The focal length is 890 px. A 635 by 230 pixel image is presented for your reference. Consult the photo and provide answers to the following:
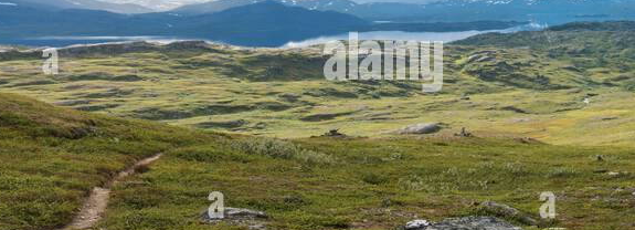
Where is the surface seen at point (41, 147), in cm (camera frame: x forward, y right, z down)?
(6733, -2032, 241)

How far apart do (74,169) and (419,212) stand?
23.7 meters

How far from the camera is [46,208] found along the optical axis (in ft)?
154

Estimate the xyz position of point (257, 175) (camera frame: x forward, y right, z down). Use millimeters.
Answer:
(63176, -4158, 4252)

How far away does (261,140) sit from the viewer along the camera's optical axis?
78773mm

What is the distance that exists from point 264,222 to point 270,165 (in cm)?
2283

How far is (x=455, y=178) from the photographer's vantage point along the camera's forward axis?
213 feet

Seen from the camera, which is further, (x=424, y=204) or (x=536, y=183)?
(x=536, y=183)

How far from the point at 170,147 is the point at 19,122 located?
1253 cm

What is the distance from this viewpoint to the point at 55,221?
45540mm

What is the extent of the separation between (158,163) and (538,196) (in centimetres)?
2777

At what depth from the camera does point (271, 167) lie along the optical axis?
6713cm

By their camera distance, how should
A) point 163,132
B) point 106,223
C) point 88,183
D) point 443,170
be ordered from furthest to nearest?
1. point 163,132
2. point 443,170
3. point 88,183
4. point 106,223

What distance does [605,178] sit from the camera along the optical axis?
6287cm

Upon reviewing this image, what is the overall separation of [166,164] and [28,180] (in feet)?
44.9

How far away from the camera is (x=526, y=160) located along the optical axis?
75.2 metres

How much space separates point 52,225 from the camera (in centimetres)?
4501

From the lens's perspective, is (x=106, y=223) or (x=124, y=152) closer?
(x=106, y=223)

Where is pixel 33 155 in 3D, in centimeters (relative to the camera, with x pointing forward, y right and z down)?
(6343, -1967, 281)

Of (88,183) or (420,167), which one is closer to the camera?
(88,183)

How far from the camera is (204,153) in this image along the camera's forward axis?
70983 mm

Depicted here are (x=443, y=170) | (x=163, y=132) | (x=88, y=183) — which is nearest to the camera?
(x=88, y=183)

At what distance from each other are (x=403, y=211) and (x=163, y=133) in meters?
36.5
